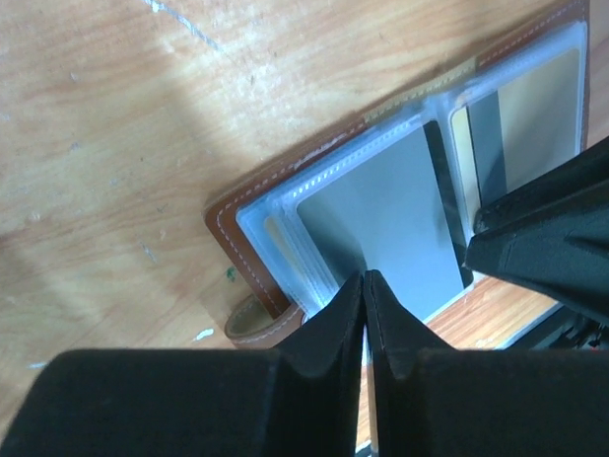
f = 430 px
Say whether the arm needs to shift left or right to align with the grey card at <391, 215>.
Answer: right
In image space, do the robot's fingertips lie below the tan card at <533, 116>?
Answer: yep
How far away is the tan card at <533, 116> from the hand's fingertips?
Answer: approx. 9 centimetres
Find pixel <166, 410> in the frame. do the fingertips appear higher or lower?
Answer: higher
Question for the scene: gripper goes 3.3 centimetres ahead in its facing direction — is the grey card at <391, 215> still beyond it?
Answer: nope
